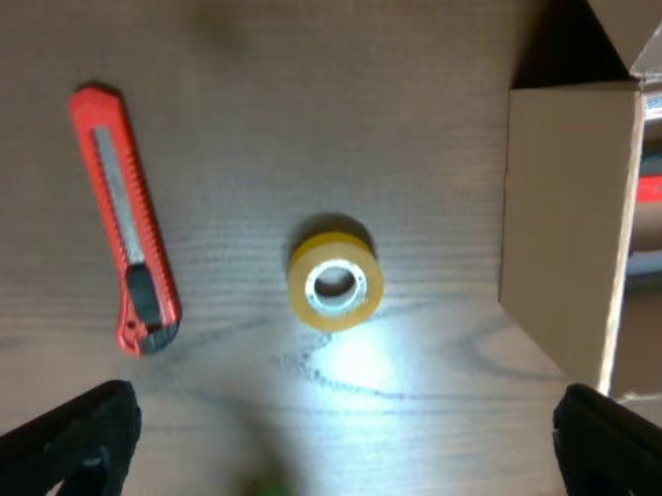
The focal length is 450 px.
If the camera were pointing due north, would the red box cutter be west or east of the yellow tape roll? west
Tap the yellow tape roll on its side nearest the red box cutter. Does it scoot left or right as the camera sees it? right
